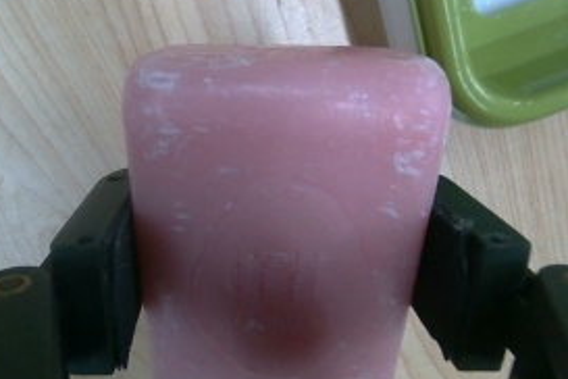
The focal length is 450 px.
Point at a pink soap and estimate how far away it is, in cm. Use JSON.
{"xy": [286, 138], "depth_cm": 6.6}
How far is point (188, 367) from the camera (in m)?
0.083
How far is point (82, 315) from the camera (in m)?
0.069
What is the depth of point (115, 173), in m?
0.095
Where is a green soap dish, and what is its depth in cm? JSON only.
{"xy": [548, 15], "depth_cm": 12.6}
